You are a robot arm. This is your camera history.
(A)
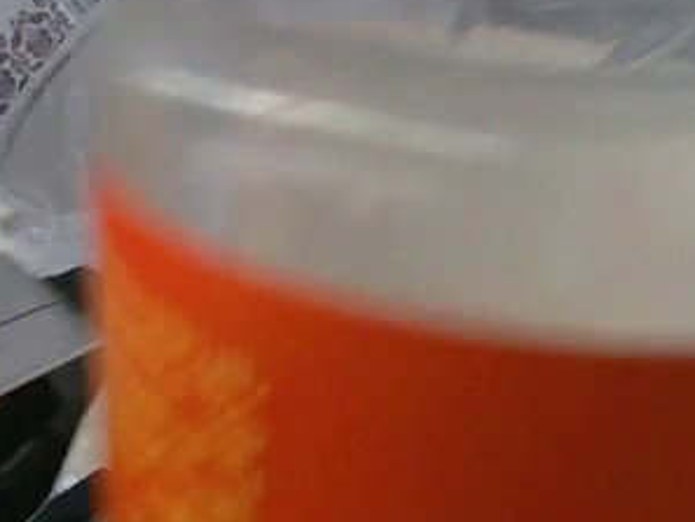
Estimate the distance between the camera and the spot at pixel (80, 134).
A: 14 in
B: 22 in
B
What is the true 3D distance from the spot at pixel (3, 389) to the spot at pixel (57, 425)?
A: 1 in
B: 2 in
A
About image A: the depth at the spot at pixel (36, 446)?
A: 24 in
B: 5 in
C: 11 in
B
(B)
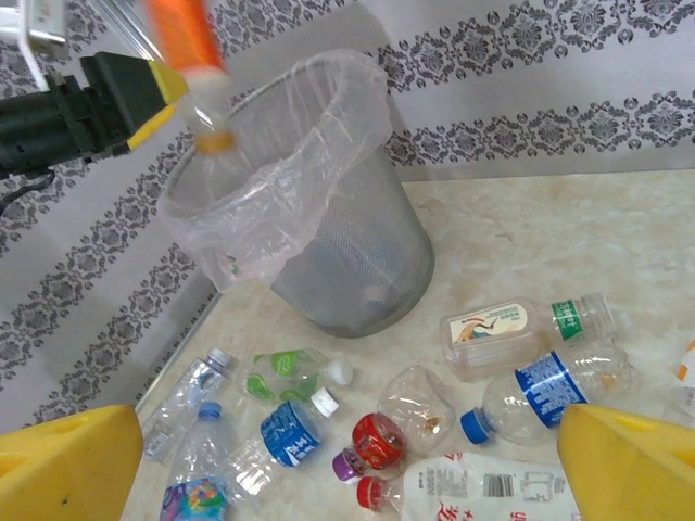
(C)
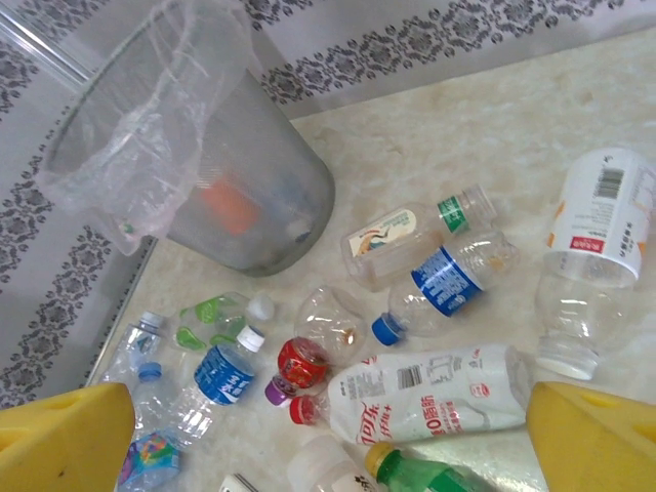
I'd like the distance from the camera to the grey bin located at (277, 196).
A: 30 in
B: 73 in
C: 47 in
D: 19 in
D
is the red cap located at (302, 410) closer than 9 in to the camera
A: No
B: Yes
A
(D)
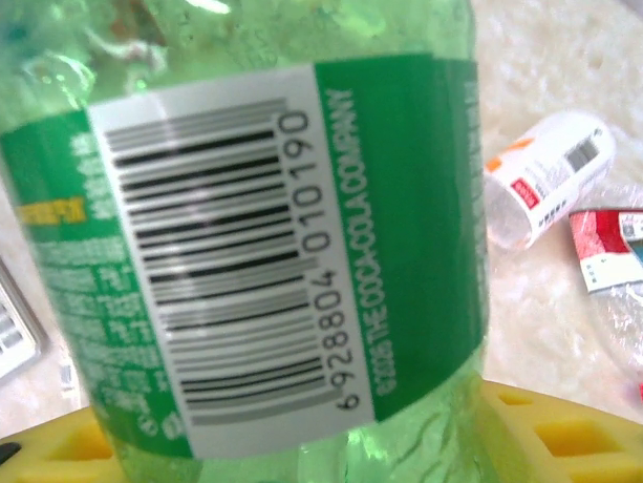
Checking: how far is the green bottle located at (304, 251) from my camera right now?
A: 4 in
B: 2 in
B
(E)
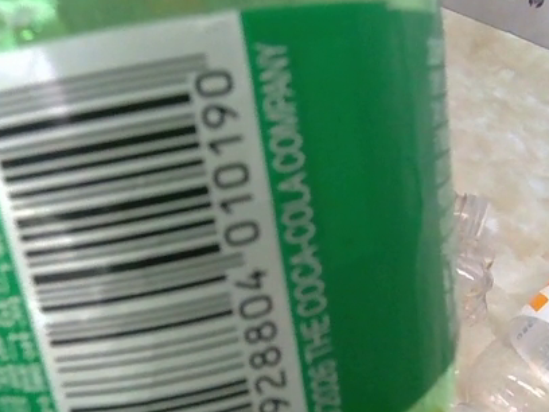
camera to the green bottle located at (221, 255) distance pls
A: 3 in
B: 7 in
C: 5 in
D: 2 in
D
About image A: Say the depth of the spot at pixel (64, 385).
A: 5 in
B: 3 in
A
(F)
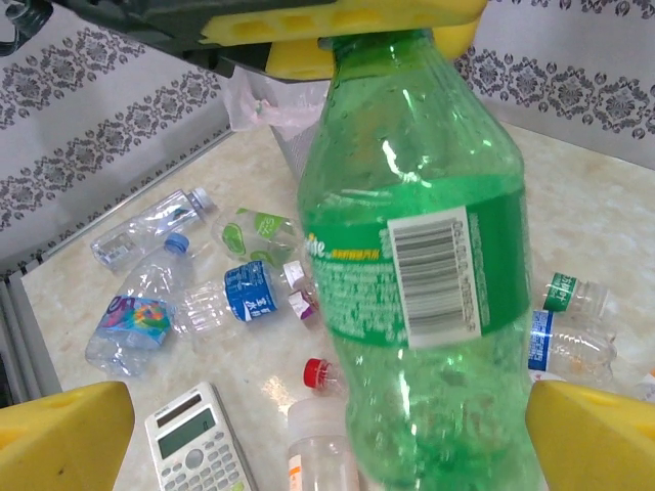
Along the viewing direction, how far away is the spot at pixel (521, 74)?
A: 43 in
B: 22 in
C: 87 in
B
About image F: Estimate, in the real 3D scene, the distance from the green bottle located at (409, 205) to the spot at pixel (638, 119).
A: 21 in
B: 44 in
A
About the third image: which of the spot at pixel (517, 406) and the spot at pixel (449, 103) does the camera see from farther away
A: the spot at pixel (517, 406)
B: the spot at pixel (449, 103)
B
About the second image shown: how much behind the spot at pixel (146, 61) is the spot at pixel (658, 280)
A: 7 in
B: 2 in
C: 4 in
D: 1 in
C
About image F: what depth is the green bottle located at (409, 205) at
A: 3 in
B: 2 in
A
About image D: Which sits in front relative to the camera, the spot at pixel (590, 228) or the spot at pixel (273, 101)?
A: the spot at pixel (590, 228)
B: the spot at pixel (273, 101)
B
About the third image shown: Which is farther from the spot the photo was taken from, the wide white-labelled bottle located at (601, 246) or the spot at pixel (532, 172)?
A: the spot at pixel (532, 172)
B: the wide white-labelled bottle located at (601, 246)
A
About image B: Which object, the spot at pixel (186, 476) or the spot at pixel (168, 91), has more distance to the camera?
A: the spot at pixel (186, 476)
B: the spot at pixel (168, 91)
A
